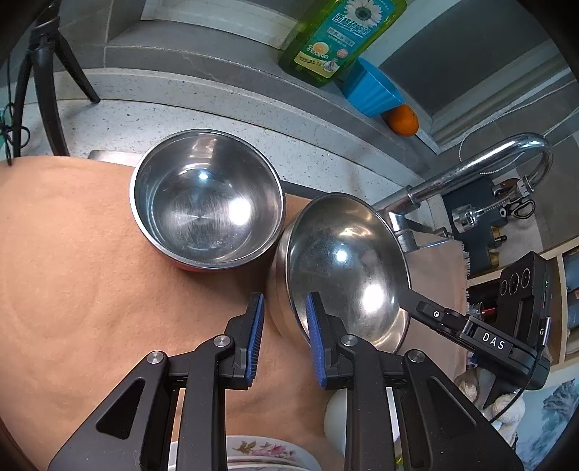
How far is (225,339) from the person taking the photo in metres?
0.08

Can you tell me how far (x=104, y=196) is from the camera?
0.14 metres

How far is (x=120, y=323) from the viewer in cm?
12.3

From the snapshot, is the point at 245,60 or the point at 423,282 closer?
the point at 245,60

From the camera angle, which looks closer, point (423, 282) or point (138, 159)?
point (138, 159)

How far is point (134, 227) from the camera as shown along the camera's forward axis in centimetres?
15.2

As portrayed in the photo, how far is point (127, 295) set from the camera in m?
0.13

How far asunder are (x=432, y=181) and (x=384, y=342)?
8.09 inches

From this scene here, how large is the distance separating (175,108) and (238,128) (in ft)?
0.32

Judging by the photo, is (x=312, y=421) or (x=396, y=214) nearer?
(x=312, y=421)

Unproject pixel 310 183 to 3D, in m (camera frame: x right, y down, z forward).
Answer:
(0.037, -0.083, 0.317)

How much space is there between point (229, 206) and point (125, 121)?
20.0 centimetres

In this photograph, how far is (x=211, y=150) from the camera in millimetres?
160

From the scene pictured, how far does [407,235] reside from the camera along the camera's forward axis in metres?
0.28

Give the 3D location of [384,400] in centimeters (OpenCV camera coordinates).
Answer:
(2.9, 4.6, 4.8)

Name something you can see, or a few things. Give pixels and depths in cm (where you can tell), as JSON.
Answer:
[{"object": "large steel bowl", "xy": [344, 268], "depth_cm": 19.5}, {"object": "tan cloth", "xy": [72, 272]}, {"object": "blue cup", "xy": [373, 91], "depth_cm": 26.8}, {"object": "floral plate", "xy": [261, 449]}, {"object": "orange", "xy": [402, 120], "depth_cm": 33.3}, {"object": "green dish-soap bottle", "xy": [337, 36]}]

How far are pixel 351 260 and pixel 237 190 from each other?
0.389 feet

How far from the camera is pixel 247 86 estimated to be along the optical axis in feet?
0.80
